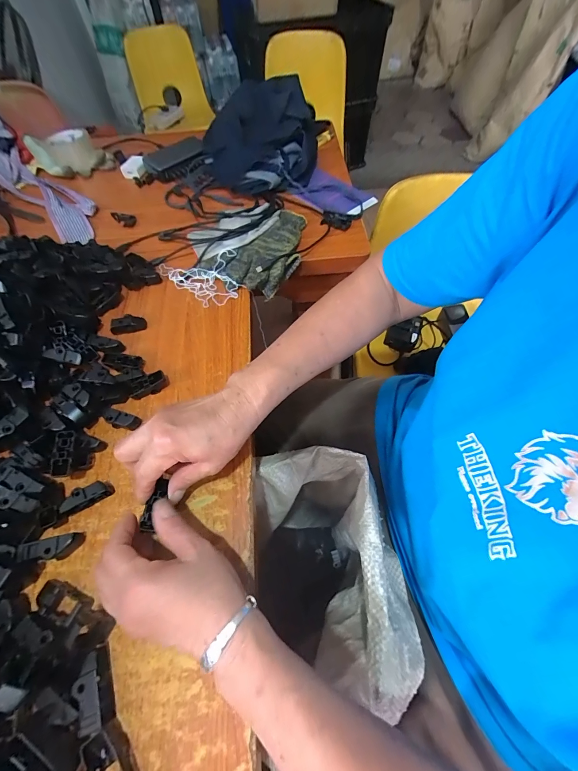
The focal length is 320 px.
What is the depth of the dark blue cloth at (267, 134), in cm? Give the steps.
Endpoints: (264, 80), (263, 195)
Actual size ~ 23.2 cm
Size in the image = sqrt((264 - 263)**2 + (195 - 80)**2) = 115 px
Depth = focal length * actual size / size in the image = 320 * 23.2 / 115 = 64.6 cm
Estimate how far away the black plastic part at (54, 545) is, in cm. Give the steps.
Endpoints: (15, 557), (84, 540)
Actual size ~ 6.7 cm
Size in the image = sqrt((84 - 15)**2 + (557 - 540)**2) = 71 px
Depth = focal length * actual size / size in the image = 320 * 6.7 / 71 = 30.2 cm
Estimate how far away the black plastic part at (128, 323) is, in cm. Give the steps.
Endpoints: (109, 326), (146, 321)
Actual size ~ 5.2 cm
Size in the image = sqrt((146 - 109)**2 + (326 - 321)**2) = 37 px
Depth = focal length * actual size / size in the image = 320 * 5.2 / 37 = 45.0 cm
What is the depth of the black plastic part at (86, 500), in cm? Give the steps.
Endpoints: (58, 510), (112, 486)
Actual size ~ 6.1 cm
Size in the image = sqrt((112 - 58)**2 + (510 - 486)**2) = 59 px
Depth = focal length * actual size / size in the image = 320 * 6.1 / 59 = 33.1 cm
